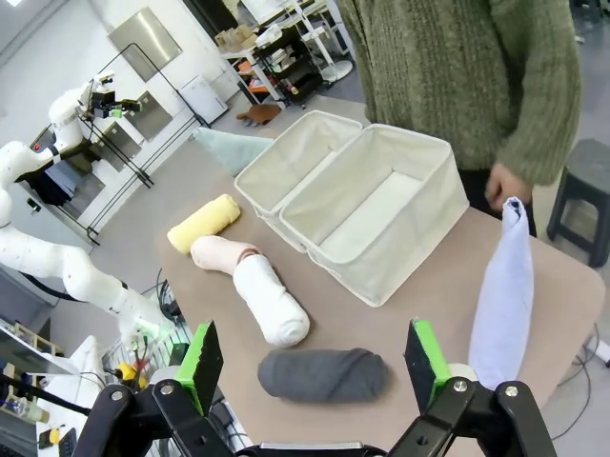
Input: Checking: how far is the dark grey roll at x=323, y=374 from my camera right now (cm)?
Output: 48.9 centimetres
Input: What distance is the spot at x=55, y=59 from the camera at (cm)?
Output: 290.7 centimetres
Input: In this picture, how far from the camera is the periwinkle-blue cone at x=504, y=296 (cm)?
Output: 38.0 centimetres
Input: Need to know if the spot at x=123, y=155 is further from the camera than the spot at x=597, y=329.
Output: yes
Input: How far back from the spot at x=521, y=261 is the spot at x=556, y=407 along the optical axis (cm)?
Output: 57.8 centimetres
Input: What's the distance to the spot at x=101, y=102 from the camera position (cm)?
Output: 88.5 centimetres
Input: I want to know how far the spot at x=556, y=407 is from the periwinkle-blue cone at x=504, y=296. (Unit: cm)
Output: 105.1 centimetres
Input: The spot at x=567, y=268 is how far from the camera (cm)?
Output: 44.6 centimetres
